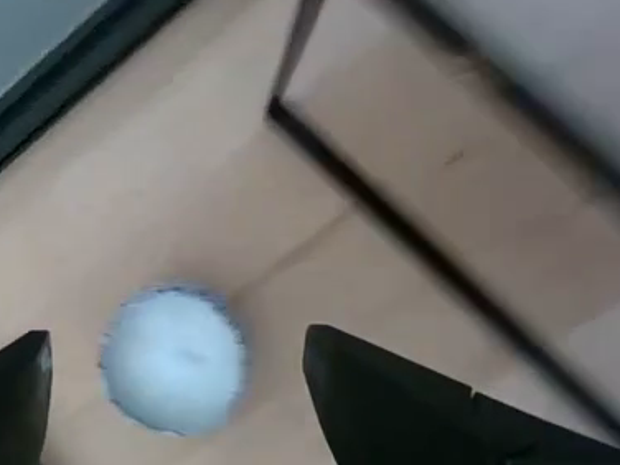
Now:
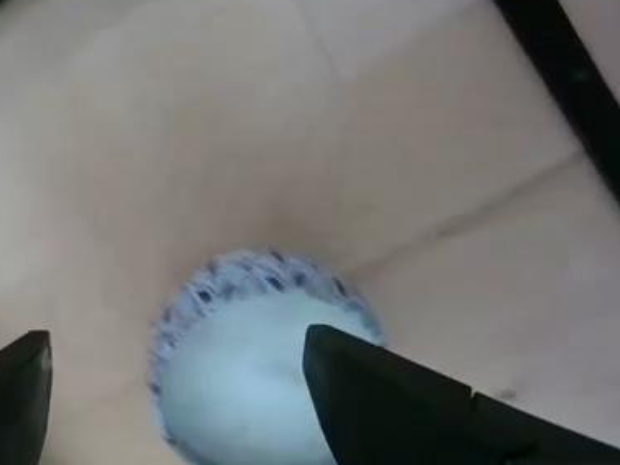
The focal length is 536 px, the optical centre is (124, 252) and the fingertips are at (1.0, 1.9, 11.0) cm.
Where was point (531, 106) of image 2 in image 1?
[315, 180]
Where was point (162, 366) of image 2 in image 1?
[103, 350]
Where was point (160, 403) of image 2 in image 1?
[106, 375]
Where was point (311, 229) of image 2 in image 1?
[199, 269]
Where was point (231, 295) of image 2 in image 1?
[150, 306]
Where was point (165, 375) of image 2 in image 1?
[107, 355]
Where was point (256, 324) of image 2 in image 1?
[163, 322]
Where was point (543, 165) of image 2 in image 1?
[334, 214]
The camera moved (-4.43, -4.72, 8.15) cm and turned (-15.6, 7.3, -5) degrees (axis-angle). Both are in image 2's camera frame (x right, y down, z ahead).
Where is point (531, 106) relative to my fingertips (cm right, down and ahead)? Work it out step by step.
In image 1: (315, 180)
Lens distortion: small
Without the rotation = (315, 180) rotated by (15.6, -7.3, 5) degrees = (264, 43)
Shift in x = 264 - 531 = -267 px
Pixels from centre = 264 - 124 = 140 px
Depth = (focal length * move right - pixels from centre * move ahead) / shift = (536 * (-4.43) - 140 * 8.15) / (-267) = (-2374.48 - 1141) / (-267) = -3515.48 / (-267) = 13.2 cm
Right of the camera ~ 10.2 cm
Down from the camera ~ -3.6 cm
Offset = (right, down, depth) - fingertips = (10.2, -3.6, 13.2) - (1.0, 1.9, 11.0) = (9.2, -5.5, 2.2) cm
Between the fingers? no
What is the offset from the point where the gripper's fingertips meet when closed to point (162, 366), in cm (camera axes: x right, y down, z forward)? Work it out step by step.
In image 1: (103, 350)
Lens distortion: small
Without the rotation = (103, 350) rotated by (15.6, -7.3, 5) degrees = (32, 198)
Shift in y = 198 - 366 = -168 px
Pixels from centre = 198 - 252 = -54 px
Depth = (focal length * move down - pixels from centre * move ahead) / shift = (536 * (-4.72) - (-54) * 8.15) / (-168) = (-2529.92 - (-440.1)) / (-168) = -2089.82 / (-168) = 12.4 cm
Right of the camera = (x - centre x) * depth / focal length = (162 - 124) * 12.4 / 536 = 0.9 cm
Down from the camera = (y - centre y) * depth / focal length = (366 - 252) * 12.4 / 536 = 2.6 cm
Offset = (right, down, depth) - fingertips = (0.9, 2.6, 12.4) - (1.0, 1.9, 11.0) = (-0.1, 0.7, 1.4) cm
Between the fingers? maybe
